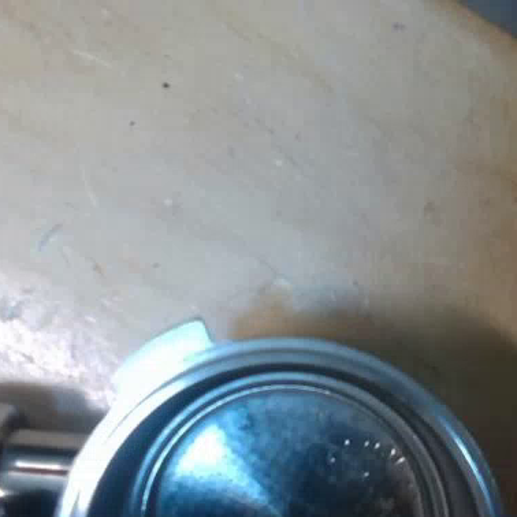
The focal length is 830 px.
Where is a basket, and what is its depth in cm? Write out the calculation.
Position in the image: (279, 506)
Endpoints: (62, 489), (495, 489)
Apparent size = 495 - 62 = 433 px
True size ≈ 5.2 cm
Depth = focal length · true size / apparent size = 830 · 5.2 / 433 = 10.0 cm
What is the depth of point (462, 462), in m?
0.104
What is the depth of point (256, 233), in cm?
14.1
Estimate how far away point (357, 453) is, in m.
0.107
